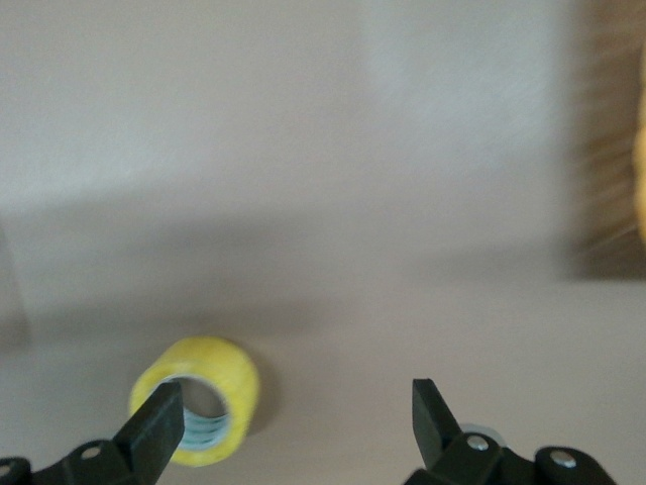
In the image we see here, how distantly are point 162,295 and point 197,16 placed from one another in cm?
24.7

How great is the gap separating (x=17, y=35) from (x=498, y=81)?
408 mm

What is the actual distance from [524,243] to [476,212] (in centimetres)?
5.1

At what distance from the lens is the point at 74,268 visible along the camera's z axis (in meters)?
0.37

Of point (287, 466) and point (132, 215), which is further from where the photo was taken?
point (287, 466)

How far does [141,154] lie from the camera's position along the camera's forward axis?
0.35m

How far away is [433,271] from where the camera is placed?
1.177 feet

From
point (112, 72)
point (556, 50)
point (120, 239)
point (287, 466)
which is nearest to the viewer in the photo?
point (556, 50)

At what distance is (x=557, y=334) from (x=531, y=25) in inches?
10.65

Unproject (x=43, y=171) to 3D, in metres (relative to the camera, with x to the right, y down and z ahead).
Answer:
(-0.257, -0.066, 0.353)

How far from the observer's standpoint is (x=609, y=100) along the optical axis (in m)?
0.31

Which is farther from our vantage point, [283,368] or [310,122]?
[283,368]

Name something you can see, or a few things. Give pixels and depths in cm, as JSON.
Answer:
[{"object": "tape", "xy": [201, 401], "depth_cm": 37.7}]

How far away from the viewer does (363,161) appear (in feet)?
1.13

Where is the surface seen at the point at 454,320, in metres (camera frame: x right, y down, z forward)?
(0.122, 0.072, 0.367)

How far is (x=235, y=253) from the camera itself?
1.181 ft

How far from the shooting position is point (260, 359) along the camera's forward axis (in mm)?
379

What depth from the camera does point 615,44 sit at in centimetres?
30.3
